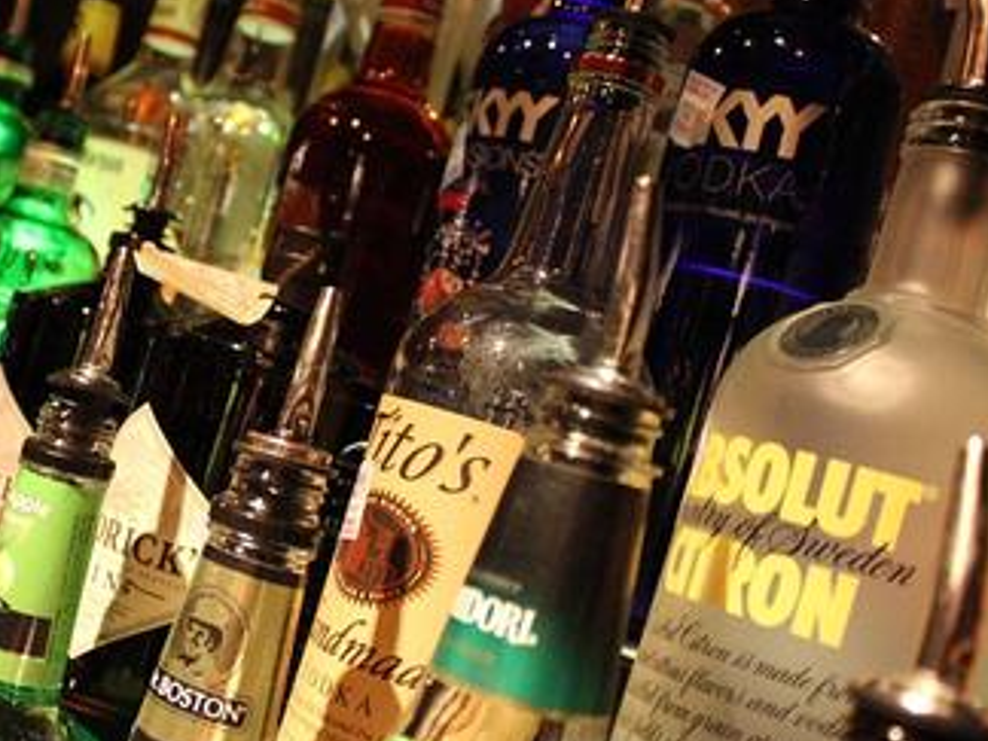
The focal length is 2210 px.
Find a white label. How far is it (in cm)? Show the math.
Pixel: (141, 541)
Edge pixels: (120, 638), (150, 407)
Apparent span = √((150 - 120)² + (638 - 407)²) = 233 px
Real span ≈ 9.0 cm
Depth = focal length · real span / apparent span = 2210 · 9.0 / 233 = 85.4 cm
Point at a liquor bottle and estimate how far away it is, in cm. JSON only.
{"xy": [471, 416], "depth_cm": 72.9}
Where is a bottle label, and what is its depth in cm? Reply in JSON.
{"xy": [388, 587], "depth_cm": 72.4}
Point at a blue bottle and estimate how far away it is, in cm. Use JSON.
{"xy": [532, 80], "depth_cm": 84.6}
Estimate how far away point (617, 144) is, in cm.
73.9
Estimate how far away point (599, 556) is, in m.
0.60
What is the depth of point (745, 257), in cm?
74.8
